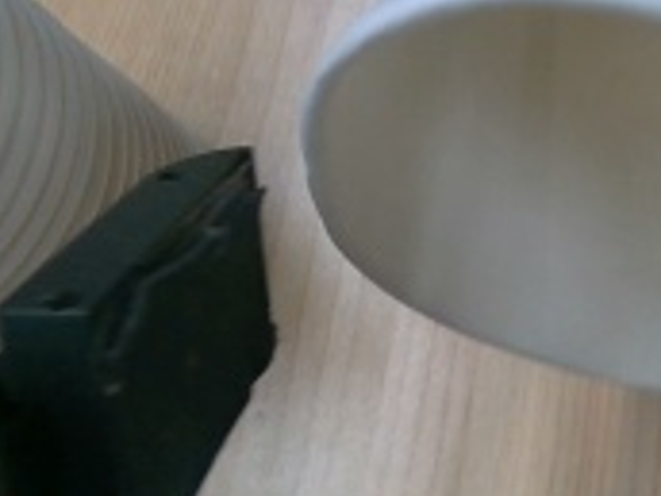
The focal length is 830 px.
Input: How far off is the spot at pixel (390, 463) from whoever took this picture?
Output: 19.4 cm
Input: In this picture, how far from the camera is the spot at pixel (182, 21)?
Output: 24.1 cm
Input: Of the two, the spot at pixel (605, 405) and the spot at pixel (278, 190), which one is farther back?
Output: the spot at pixel (278, 190)
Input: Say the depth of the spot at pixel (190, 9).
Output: 24.2 cm
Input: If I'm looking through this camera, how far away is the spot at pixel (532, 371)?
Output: 19.0 cm
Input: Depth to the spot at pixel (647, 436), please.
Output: 17.8 cm
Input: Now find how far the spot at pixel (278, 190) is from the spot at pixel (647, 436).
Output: 10.9 cm
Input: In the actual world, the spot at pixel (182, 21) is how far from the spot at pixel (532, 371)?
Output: 13.6 cm
